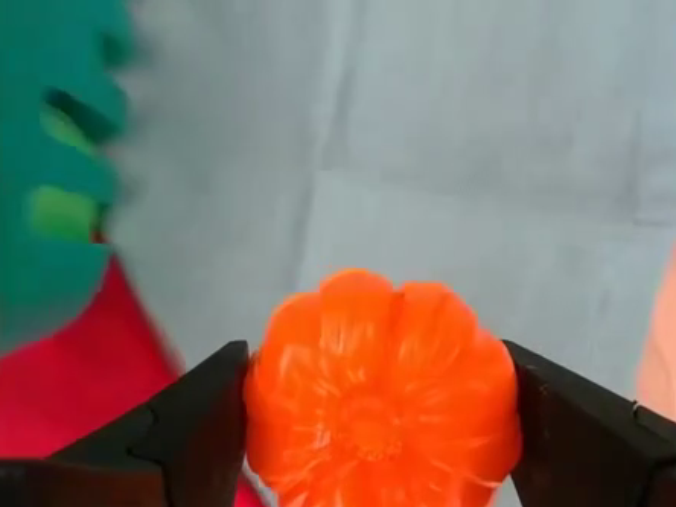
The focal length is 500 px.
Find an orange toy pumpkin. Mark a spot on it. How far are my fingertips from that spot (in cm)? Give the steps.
Where the fingertips would meet: pixel (357, 366), depth ~ 11.0 cm
Orange toy pumpkin: pixel (384, 434), depth ~ 8.3 cm
Forward = object depth - fingertip depth = 8.3 - 11.0 = -2.7 cm
Right of the fingertips ~ 0.2 cm
Down from the fingertips ~ 0.7 cm
Straight-line distance = sqrt(forward**2 + right**2 + down**2) = sqrt((-2.7)**2 + 0.2**2 + 0.7**2) = 2.8 cm
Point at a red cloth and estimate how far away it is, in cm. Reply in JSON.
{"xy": [82, 375], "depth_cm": 18.2}
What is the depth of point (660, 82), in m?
0.154
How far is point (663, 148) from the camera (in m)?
0.154
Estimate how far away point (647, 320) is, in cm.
15.5
